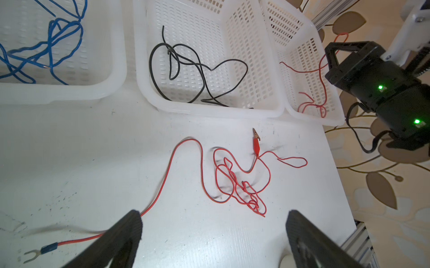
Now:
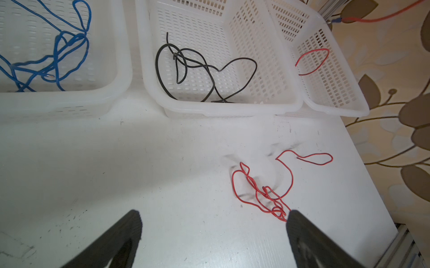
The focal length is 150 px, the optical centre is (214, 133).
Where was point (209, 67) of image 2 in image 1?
[202, 66]
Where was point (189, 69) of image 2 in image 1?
[182, 65]
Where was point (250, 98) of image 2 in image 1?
[239, 99]
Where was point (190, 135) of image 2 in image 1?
[178, 130]
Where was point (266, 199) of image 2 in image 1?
[244, 192]
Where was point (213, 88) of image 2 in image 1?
[205, 87]
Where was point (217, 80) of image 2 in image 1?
[209, 79]
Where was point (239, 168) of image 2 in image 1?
[223, 163]
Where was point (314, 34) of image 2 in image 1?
[306, 42]
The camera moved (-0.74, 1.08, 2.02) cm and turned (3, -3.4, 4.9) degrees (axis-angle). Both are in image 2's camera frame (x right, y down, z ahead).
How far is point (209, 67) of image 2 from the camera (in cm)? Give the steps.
Match in image 1: (202, 66)
Lens distortion: small
Without the rotation = (202, 66) rotated by (-3, 3.4, -4.9) degrees = (206, 76)
Shift in y = 76 - 67 = 9 px, too small to triangulate
Depth by eye ≈ 34.1 cm
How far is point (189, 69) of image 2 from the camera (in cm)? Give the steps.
Match in image 1: (182, 65)
Lens distortion: small
Without the rotation = (182, 65) rotated by (-3, 3.4, -4.9) degrees = (187, 77)
Shift in y = 77 - 69 = 8 px, too small to triangulate
Depth by eye ≈ 31.4 cm
